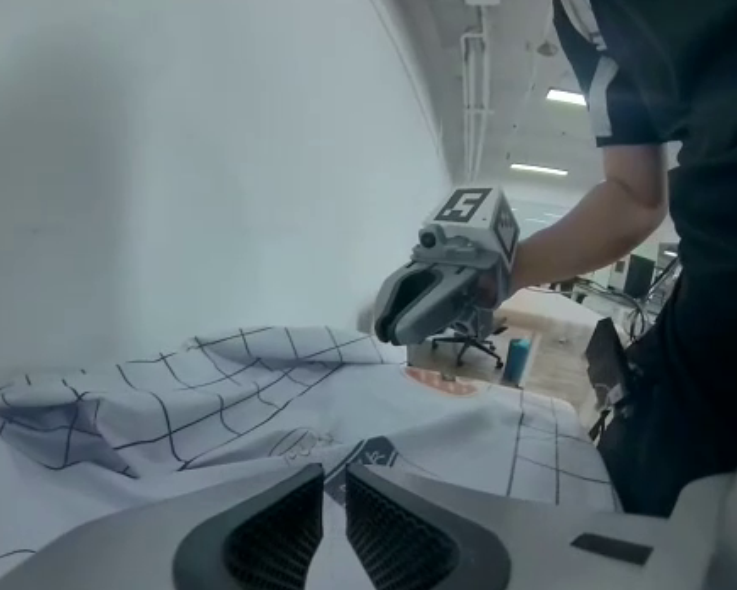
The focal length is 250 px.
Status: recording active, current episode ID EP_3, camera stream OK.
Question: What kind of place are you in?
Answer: You are in an indoor workspace that looks like an office or lab, with ceiling lights overhead.

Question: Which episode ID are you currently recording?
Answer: The current episode ID is EP_3.

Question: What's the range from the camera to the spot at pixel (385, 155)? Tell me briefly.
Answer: The depth is 1218 mm.

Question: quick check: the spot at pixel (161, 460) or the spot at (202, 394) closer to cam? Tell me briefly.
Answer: Closer: the spot at pixel (161, 460)

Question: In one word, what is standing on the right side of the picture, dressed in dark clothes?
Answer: Person

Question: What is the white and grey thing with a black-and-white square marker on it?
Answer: A hand-held gripper

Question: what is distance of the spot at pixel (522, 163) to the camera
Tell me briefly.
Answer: It's about 4787 mm away.

